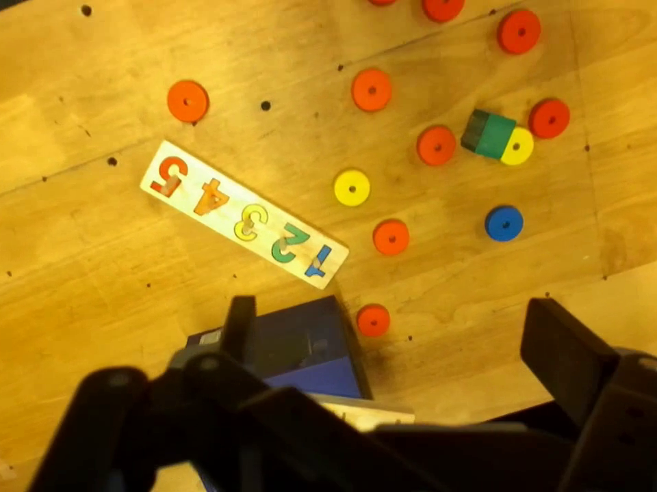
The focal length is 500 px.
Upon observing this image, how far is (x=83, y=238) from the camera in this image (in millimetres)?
501

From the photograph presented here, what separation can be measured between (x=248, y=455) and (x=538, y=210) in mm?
507

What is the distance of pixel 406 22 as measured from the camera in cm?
45.9

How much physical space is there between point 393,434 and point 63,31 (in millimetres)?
473

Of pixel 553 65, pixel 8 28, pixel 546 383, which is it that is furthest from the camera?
pixel 553 65

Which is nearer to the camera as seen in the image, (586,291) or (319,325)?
(319,325)

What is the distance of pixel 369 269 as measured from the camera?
0.55m

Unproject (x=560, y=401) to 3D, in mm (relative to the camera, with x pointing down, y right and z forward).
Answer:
(43, 64, 144)

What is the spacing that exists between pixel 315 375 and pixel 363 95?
260 mm

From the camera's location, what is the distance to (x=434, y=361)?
59.7cm

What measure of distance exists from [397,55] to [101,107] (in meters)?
0.28

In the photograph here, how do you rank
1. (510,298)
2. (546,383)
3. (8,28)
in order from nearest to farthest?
(546,383), (8,28), (510,298)

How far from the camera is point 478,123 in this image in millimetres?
476

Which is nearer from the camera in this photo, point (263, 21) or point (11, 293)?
point (263, 21)

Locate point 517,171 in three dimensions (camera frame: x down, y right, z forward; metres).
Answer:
(-0.076, 0.190, 0.521)

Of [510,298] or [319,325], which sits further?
[510,298]

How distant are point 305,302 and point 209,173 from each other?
0.17 metres

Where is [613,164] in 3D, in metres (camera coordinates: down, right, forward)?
(-0.083, 0.287, 0.527)

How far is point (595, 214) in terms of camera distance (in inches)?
21.52

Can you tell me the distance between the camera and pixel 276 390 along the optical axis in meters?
0.10

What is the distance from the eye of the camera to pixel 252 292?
542 millimetres

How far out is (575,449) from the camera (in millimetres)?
82

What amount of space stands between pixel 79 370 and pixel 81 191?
8.40 inches
